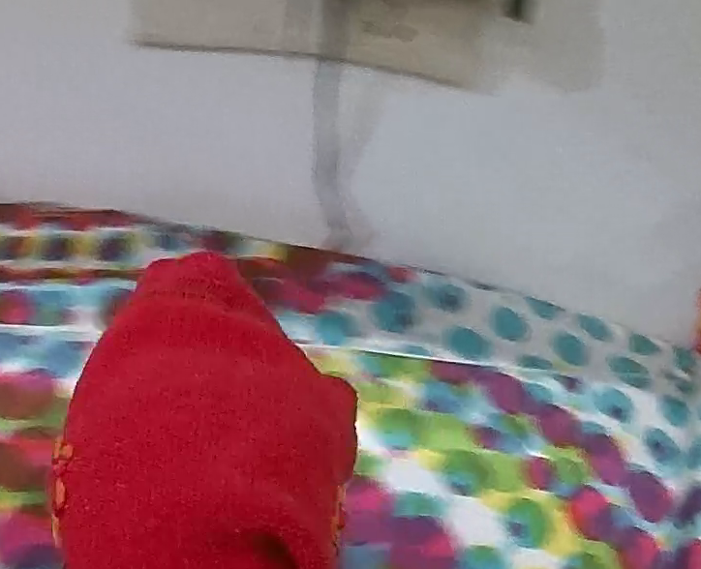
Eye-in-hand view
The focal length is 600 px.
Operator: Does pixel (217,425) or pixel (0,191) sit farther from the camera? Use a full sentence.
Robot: Of pixel (217,425) and pixel (0,191), the one sitting further away is pixel (0,191).
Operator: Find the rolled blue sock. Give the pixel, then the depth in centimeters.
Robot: I don't see any rolled blue sock in this image.
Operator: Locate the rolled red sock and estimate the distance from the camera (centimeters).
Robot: (200,494), 7.4 cm
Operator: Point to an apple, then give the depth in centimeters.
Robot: I don't see the apple anywhere in the frame.
